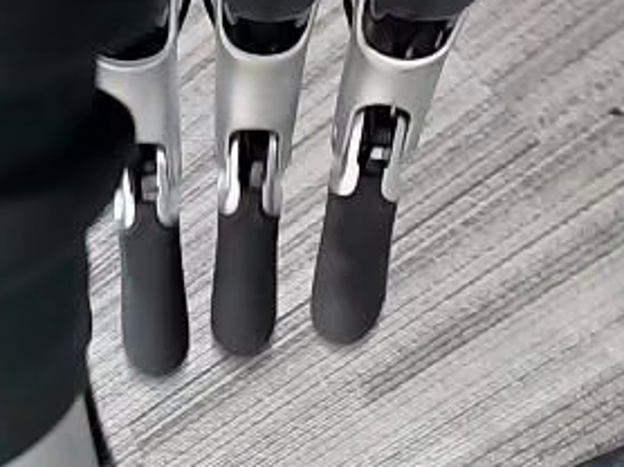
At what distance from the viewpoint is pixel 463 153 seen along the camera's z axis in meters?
0.62

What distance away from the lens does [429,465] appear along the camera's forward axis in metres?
0.58

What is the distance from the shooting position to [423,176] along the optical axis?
628mm

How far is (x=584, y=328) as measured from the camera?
57.5 centimetres

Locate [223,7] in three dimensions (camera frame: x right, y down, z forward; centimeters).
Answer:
(-1.6, -4.1, 12.3)

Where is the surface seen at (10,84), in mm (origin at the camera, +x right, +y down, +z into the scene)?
(-22, -11, 46)

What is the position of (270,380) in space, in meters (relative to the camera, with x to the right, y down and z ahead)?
(-0.039, 0.137, 0.632)

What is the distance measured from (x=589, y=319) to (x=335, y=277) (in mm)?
487

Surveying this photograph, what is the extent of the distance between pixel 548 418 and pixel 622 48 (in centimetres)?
30.6

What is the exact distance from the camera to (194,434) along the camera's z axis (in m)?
0.64

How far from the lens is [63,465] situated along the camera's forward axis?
0.208 feet

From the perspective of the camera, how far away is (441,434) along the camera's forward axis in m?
0.59

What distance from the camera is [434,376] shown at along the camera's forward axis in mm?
595

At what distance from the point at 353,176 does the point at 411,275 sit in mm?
493

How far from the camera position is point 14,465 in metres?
0.06

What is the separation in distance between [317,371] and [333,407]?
0.03 m

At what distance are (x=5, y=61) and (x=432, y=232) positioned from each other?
0.58m

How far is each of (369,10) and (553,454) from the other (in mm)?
527
